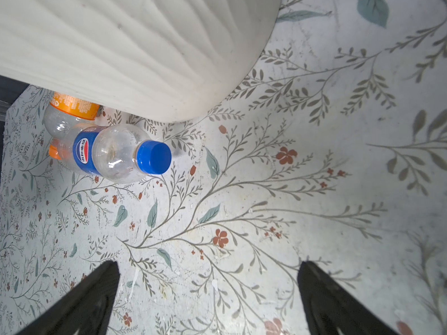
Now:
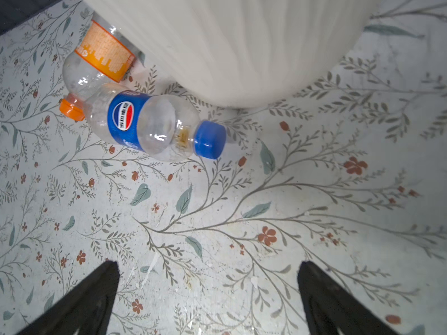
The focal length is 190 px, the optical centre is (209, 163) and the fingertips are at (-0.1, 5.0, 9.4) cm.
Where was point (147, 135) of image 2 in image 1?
[101, 163]
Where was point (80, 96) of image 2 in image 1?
[61, 139]
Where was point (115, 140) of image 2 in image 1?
[86, 172]
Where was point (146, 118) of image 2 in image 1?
[98, 149]
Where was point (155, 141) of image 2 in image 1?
[107, 167]
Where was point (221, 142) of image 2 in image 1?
[162, 157]
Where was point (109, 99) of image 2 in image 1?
[74, 139]
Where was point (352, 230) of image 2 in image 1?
[292, 221]
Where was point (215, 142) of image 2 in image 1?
[154, 158]
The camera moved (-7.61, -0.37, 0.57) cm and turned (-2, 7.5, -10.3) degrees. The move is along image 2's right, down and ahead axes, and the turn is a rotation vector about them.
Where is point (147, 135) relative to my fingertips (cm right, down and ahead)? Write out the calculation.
Match in image 1: (101, 163)
Lens distortion: small
With the camera's turn undone = (101, 163) rotated by (2, -7.5, 10.3) degrees = (68, 133)
Parallax in x = 68 − 147 = -79 px
Pixels from centre = 68 − 209 = -141 px
Depth = (focal length × move right − pixels from centre × move ahead) / parallax = (190 × (-7.61) − (-141) × 0.57) / (-79) = (-1445.9 − (-80.37)) / (-79) = -1365.53 / (-79) = 17.3 cm
Right of the camera ≈ -5.7 cm
Down from the camera ≈ -2.4 cm
Offset = (right, down, depth) − fingertips = (-5.7, -2.4, 17.3) − (-0.1, 5.0, 9.4) = (-5.6, -7.4, 7.9) cm
Between the fingers? no
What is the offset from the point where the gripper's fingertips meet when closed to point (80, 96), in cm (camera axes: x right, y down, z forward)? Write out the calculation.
Match in image 1: (61, 139)
Lens distortion: small
With the camera's turn undone = (61, 139) rotated by (2, -7.5, 10.3) degrees = (23, 97)
Parallax in x = 23 − 80 = -57 px
Pixels from centre = 23 − 209 = -186 px
Depth = (focal length × move right − pixels from centre × move ahead) / parallax = (190 × (-7.61) − (-186) × 0.57) / (-57) = (-1445.9 − (-106.02)) / (-57) = -1339.88 / (-57) = 23.5 cm
Right of the camera ≈ -15.9 cm
Down from the camera ≈ -7.8 cm
Offset = (right, down, depth) − fingertips = (-15.9, -7.8, 23.5) − (-0.1, 5.0, 9.4) = (-15.8, -12.8, 14.1) cm
Between the fingers? no
